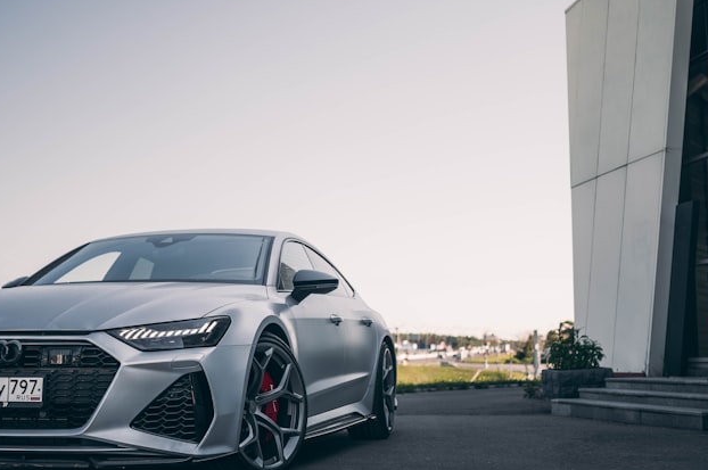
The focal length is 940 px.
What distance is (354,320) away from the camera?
732 centimetres

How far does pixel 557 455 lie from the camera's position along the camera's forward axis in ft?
21.8

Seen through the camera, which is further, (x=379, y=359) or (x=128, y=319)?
(x=379, y=359)

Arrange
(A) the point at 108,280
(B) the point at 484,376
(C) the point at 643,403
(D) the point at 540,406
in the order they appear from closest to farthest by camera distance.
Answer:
(A) the point at 108,280
(C) the point at 643,403
(D) the point at 540,406
(B) the point at 484,376

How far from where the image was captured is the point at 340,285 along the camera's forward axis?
25.7ft

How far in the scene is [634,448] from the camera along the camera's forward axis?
712cm

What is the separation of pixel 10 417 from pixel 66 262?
216 centimetres

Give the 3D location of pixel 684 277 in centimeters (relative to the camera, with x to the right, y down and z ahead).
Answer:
(441, 56, 1267)

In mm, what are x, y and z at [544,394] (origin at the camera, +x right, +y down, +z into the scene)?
(2449, 2045, 12231)

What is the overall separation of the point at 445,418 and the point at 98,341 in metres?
6.74

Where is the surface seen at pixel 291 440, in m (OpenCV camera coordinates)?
(-0.36, 1.20, 5.52)

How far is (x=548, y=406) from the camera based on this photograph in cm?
1247

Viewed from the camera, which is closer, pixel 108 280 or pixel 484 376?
pixel 108 280

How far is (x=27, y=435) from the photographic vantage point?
4420 millimetres

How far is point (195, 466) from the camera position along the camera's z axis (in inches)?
210

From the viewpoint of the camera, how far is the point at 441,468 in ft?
19.2

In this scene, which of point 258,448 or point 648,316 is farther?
point 648,316

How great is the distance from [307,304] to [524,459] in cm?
180

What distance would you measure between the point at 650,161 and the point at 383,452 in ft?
24.8

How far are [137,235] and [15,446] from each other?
2.51 m

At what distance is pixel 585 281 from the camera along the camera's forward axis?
14574 mm

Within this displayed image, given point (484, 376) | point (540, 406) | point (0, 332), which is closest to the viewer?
point (0, 332)

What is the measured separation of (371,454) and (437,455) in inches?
19.4
